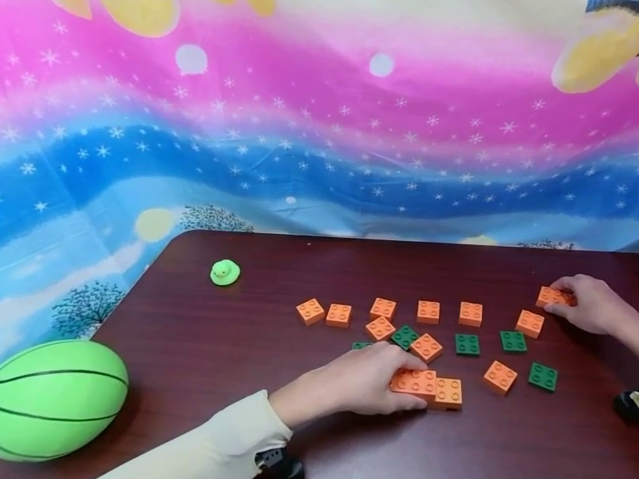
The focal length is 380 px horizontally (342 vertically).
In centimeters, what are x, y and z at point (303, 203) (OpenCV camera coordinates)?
(-2.6, -7.1, 67.1)

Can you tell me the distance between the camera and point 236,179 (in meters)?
0.646

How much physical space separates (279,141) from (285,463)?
46.2cm

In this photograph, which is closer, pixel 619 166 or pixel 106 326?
pixel 619 166

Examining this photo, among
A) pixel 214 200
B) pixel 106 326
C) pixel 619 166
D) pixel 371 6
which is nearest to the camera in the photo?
pixel 371 6

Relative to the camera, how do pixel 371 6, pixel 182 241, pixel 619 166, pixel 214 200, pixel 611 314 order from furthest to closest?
pixel 182 241
pixel 214 200
pixel 619 166
pixel 611 314
pixel 371 6

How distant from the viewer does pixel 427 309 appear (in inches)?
22.27

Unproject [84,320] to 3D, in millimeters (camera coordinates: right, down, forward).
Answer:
(-359, 138, 666)

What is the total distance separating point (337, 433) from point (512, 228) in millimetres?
463

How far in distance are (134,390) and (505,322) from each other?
518 millimetres

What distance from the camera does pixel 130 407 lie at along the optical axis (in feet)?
1.744

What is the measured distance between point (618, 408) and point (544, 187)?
34.4cm

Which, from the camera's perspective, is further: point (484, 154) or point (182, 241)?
point (182, 241)

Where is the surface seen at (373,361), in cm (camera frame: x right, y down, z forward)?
(6.1, 14.9, 42.5)

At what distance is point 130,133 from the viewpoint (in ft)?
2.107

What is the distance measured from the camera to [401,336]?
0.546 metres

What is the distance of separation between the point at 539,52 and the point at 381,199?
0.308 meters

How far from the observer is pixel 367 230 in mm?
693

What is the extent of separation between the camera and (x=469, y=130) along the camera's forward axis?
1.499 feet

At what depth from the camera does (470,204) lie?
581 millimetres

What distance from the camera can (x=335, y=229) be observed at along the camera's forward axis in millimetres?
704

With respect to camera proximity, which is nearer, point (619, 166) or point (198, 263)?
point (619, 166)

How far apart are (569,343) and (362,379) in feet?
1.058
